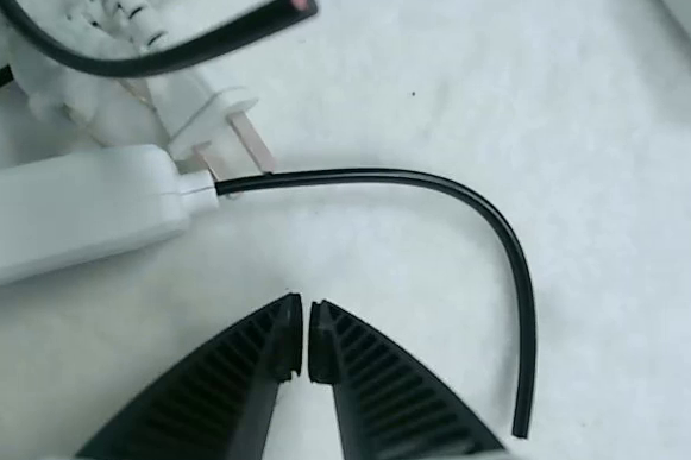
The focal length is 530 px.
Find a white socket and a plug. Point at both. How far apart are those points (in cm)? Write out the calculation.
White socket: at (55, 218), depth ≈ 11.9 cm
Plug: at (221, 121), depth ≈ 12.8 cm
Difference across the image ≈ 4.2 cm
Depth difference = 12.8 - 11.9 = 0.9 cm
Distance = √(difference across the image² + depth difference²) = √(4.2² + 0.9²) = 4.3 cm
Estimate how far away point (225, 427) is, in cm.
9.0
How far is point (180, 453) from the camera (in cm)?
8.4
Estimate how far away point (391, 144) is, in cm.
13.2
